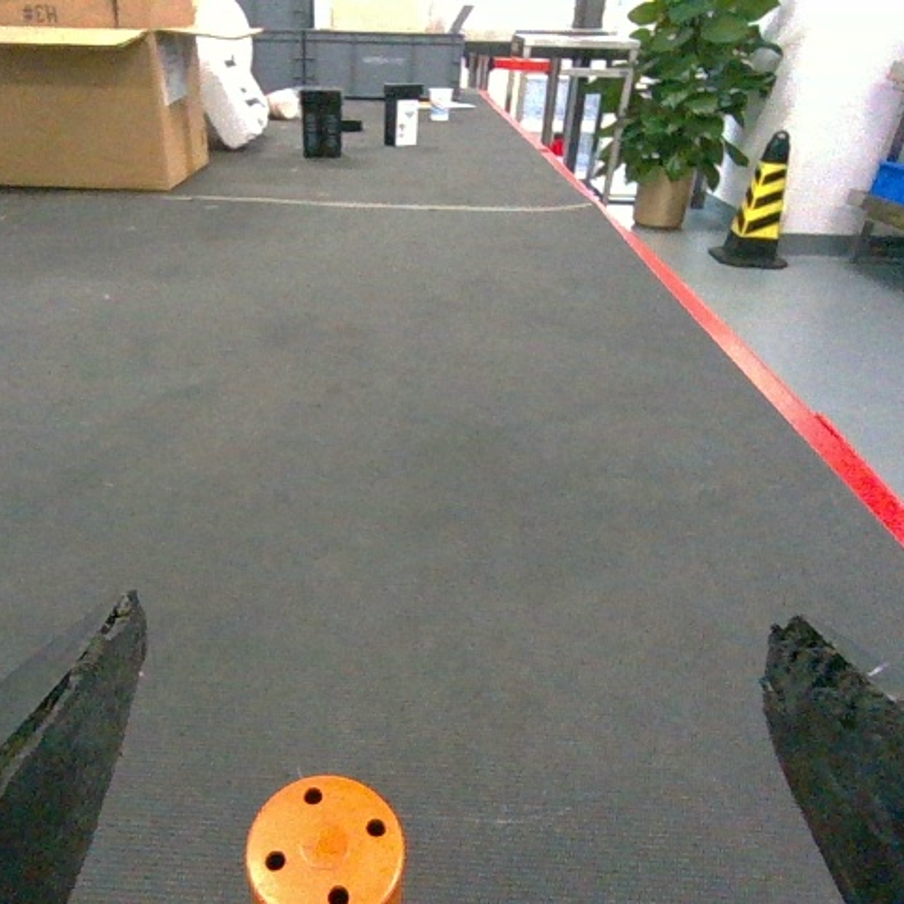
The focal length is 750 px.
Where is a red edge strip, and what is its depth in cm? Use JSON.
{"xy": [795, 424], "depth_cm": 62.9}
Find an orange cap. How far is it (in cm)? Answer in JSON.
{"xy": [326, 840], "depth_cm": 22.1}
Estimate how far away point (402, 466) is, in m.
0.553
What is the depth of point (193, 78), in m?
1.416
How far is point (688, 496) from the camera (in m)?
0.528
